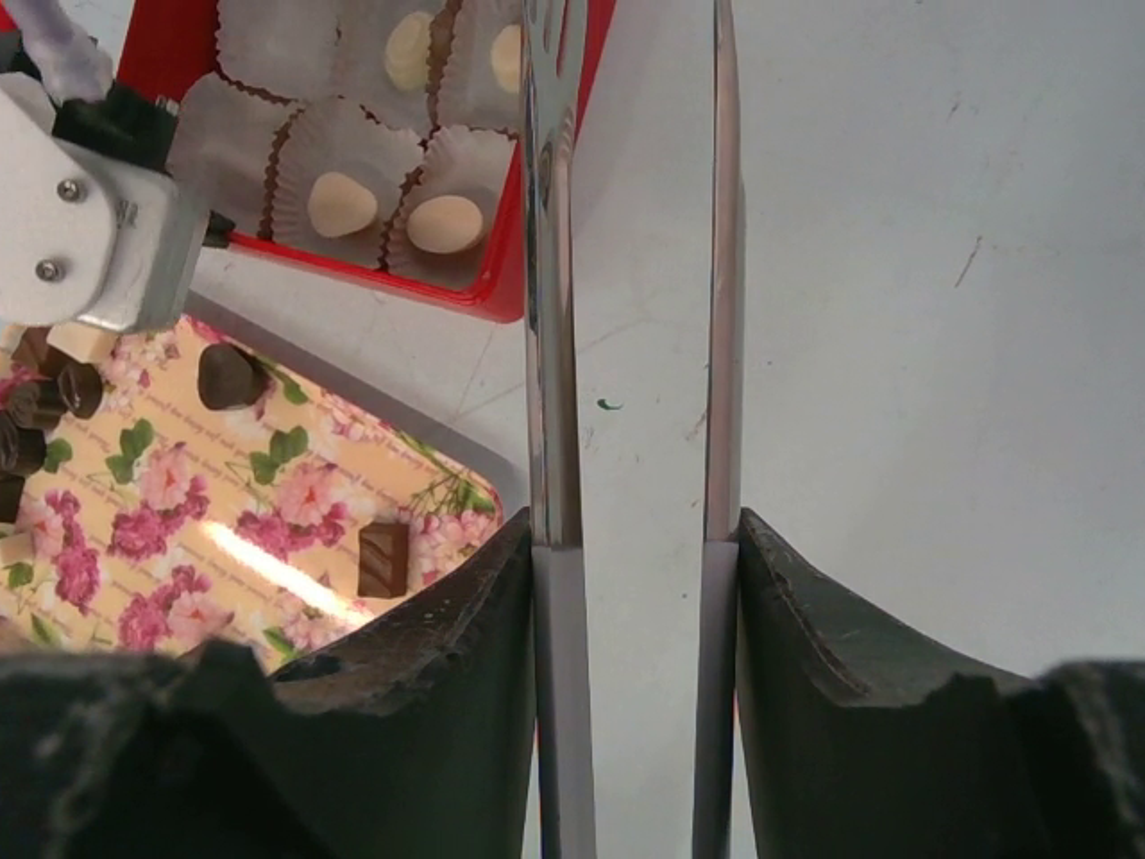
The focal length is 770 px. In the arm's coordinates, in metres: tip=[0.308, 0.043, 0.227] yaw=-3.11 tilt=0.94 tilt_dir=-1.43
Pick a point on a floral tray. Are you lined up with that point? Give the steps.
Floral tray: pixel (197, 509)
Going straight down, the gripper lands at: (711, 491)
Gap right in the picture: about -0.268 m
Gap up in the picture: about -0.008 m
Picture right, in the arm's axes = (cos(yaw), sin(yaw)) = (cos(-3.11), sin(-3.11)) = (-1.000, -0.032)
Picture up, in the arm's axes = (-sin(yaw), cos(yaw)) = (0.032, -1.000)
Move = gap right * picture right + gap up * picture up = -0.268 * (-1.000, -0.032) + (-0.008) * (0.032, -1.000) = (0.268, 0.017) m
Goal = tip + move = (0.308, 0.043) + (0.268, 0.017) = (0.576, 0.060) m
Length of the move = sqrt(0.268^2 + 0.017^2) = 0.269 m
Lined up (within 0.02 m)? 0.269 >= 0.02, so no
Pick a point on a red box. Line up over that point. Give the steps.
Red box: pixel (170, 36)
Going straight down, the gripper lands at: (711, 491)
Gap right in the picture: about -0.269 m
Gap up in the picture: about 0.234 m
Picture right, in the arm's axes = (cos(yaw), sin(yaw)) = (cos(-3.11), sin(-3.11)) = (-1.000, -0.032)
Picture up, in the arm's axes = (-sin(yaw), cos(yaw)) = (0.032, -1.000)
Move = gap right * picture right + gap up * picture up = -0.269 * (-1.000, -0.032) + 0.234 * (0.032, -1.000) = (0.276, -0.225) m
Goal = tip + move = (0.308, 0.043) + (0.276, -0.225) = (0.584, -0.182) m
Length of the move = sqrt(0.276^2 + (-0.225)^2) = 0.356 m
Already lined up (within 0.02 m)? 0.356 >= 0.02, so no
